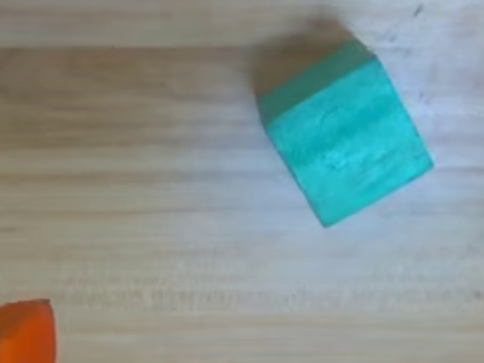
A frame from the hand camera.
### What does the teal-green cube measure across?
39 millimetres

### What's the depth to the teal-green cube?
242 millimetres

